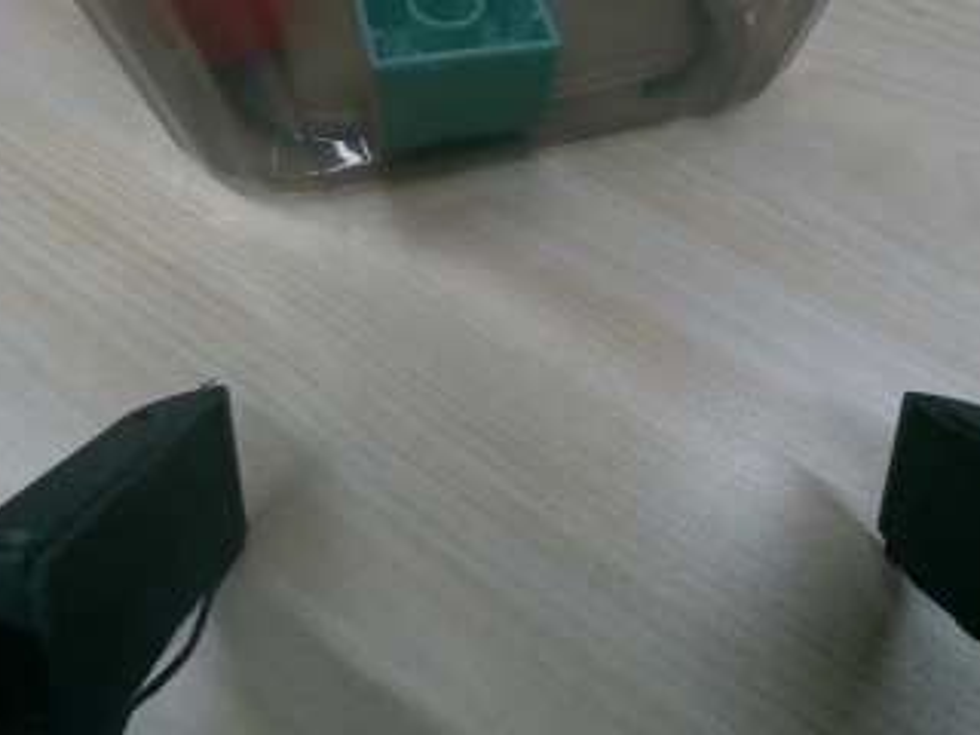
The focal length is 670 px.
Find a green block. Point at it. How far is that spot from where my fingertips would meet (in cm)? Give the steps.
Where the fingertips would meet: at (553, 406), depth: about 11.2 cm
Green block: at (463, 53), depth: about 10.1 cm
Ahead = object depth - fingertip depth = 10.1 - 11.2 = -1.1 cm
Right of the fingertips: about -1.4 cm
Down from the fingertips: about -5.4 cm
Straight-line distance = sqrt(ahead^2 + right^2 + down^2) = sqrt((-1.1)^2 + (-1.4)^2 + (-5.4)^2) = 5.7 cm
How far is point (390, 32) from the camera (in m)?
0.102
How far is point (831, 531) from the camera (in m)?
0.099
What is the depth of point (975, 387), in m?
0.110
